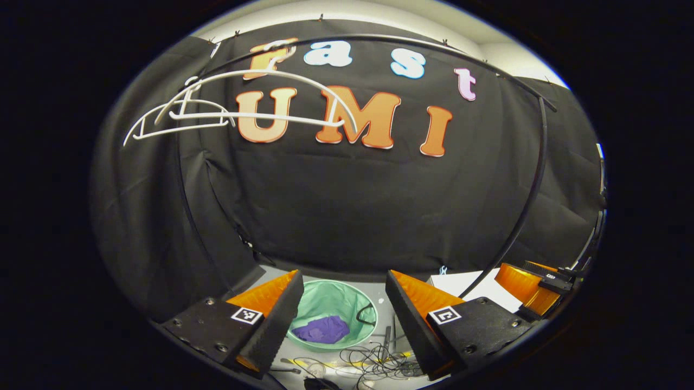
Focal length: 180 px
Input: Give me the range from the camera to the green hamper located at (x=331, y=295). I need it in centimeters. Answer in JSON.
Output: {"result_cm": 68.5}
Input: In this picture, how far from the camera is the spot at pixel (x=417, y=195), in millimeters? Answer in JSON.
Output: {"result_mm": 823}
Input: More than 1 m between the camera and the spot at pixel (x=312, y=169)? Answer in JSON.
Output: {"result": false}
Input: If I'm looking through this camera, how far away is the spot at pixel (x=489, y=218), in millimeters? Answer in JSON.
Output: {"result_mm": 800}
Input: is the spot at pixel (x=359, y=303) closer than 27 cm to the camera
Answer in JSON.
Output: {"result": false}
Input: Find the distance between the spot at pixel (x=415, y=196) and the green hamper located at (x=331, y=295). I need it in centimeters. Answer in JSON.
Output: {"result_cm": 68.9}
